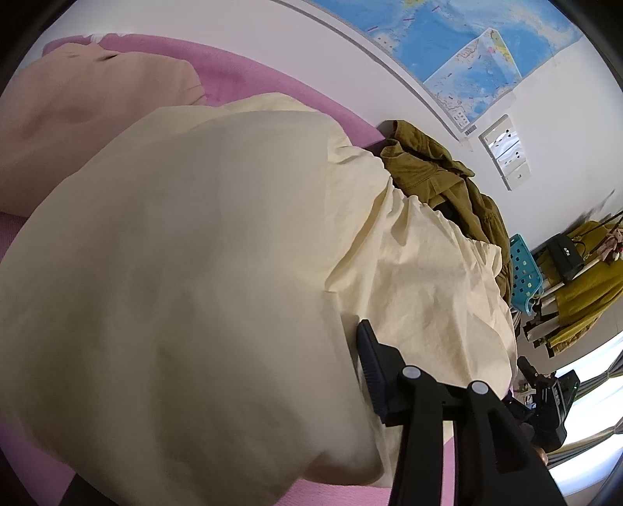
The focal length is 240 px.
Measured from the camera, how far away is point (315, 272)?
10.9 cm

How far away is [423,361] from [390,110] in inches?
13.06

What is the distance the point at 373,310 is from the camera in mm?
124

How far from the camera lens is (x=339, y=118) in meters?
0.275

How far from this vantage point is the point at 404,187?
28.0 centimetres

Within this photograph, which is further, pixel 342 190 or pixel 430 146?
pixel 430 146

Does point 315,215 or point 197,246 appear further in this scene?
point 315,215

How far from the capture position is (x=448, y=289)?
154mm

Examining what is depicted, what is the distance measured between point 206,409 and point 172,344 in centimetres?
2.4

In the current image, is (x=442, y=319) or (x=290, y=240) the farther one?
(x=442, y=319)

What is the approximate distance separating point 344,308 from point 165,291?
0.261 feet

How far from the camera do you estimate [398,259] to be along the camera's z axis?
0.499 ft

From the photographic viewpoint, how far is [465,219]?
309 mm

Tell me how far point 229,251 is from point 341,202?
75 mm

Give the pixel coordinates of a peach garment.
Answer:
[78, 117]

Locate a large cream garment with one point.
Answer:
[195, 280]

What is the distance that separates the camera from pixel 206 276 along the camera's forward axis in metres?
0.076

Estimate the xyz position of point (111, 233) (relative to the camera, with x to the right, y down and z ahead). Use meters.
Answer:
(-0.078, -0.014, 0.069)

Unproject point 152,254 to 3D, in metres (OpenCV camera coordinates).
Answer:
(-0.057, -0.005, 0.073)
